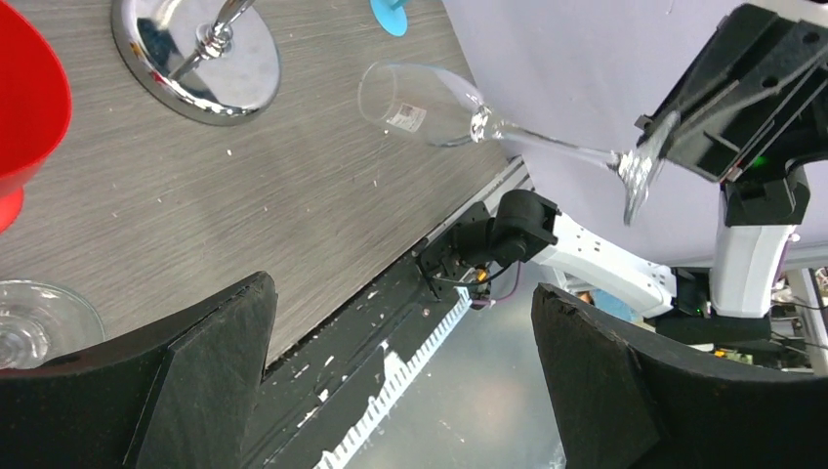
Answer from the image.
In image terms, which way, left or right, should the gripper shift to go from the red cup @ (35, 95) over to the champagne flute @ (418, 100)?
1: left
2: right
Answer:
2
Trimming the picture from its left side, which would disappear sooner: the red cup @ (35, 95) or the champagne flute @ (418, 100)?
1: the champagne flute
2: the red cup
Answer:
2
